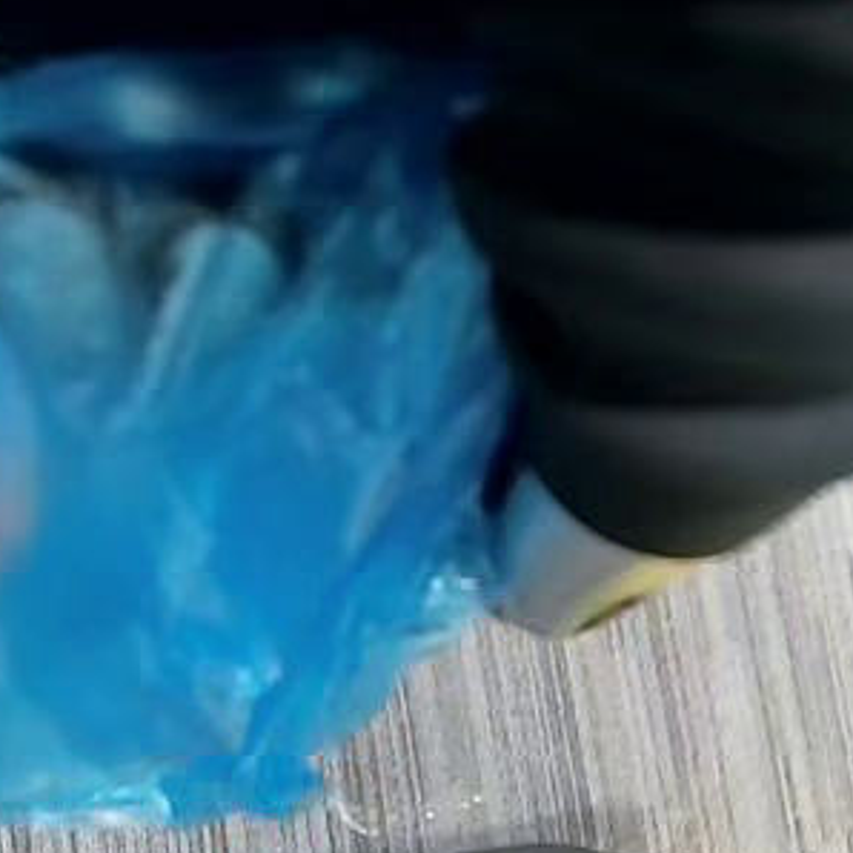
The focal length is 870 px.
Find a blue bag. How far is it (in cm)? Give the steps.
Pixel: (115, 399)
Edge pixels: (100, 61), (130, 819)
Span in the image = √((130 - 100)² + (819 - 61)²) = 759 px
True span ≈ 7.1 cm
Distance = focal length × true span / span in the image = 870 × 7.1 / 759 = 8.1 cm
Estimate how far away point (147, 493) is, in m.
0.082
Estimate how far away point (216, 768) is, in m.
0.091
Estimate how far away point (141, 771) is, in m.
0.090
